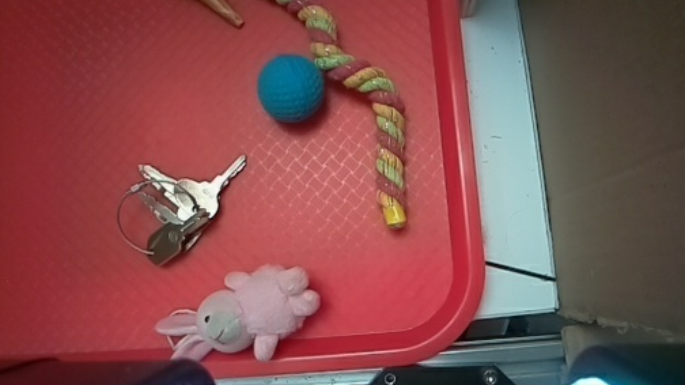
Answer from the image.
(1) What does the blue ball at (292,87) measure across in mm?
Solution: 40
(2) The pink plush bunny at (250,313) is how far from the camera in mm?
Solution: 267
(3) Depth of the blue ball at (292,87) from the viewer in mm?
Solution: 265
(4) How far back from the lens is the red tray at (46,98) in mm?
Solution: 305
